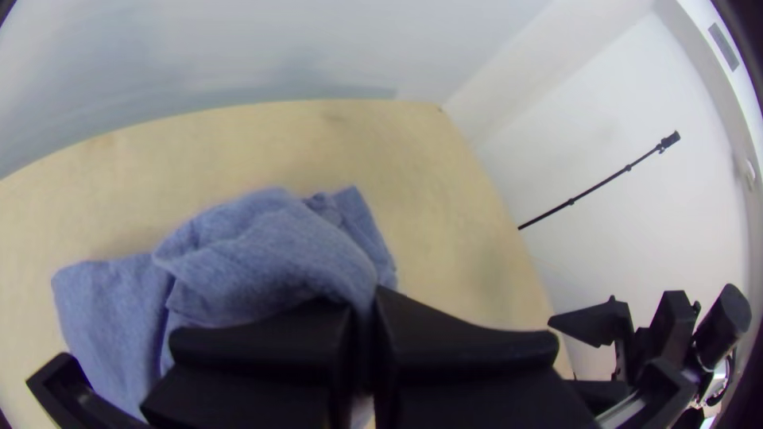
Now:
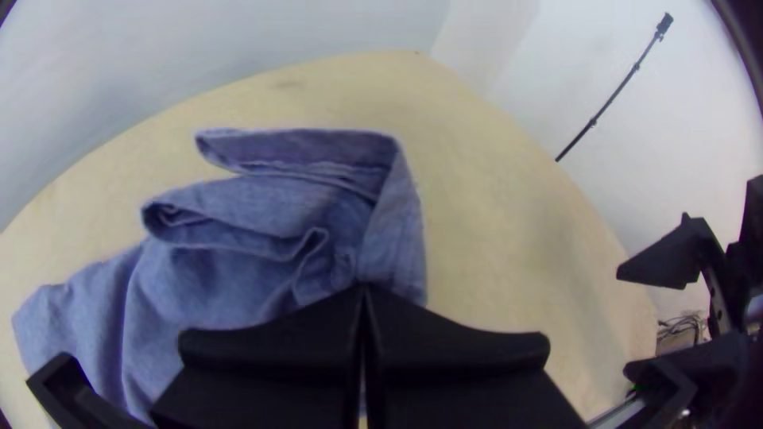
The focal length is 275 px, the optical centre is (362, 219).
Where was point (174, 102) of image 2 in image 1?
[226, 83]
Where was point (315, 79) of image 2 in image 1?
[356, 120]
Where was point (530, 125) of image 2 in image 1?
[509, 187]
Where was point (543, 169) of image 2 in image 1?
[502, 243]
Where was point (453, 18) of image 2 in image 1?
[478, 80]
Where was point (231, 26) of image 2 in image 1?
[300, 37]
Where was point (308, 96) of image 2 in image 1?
[349, 136]
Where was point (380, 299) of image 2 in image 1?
on the gripper
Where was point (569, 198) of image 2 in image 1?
[515, 271]
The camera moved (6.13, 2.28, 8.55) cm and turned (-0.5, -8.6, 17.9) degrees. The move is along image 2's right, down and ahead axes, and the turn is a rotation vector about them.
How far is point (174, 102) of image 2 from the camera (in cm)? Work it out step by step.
Same point in image 1: (226, 83)
Lens distortion: too large to triangulate
Depth by eye ≈ 31.8 cm
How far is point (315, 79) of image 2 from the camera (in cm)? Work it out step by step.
Same point in image 1: (356, 120)
Lens distortion: too large to triangulate
Depth by eye ≈ 30.8 cm
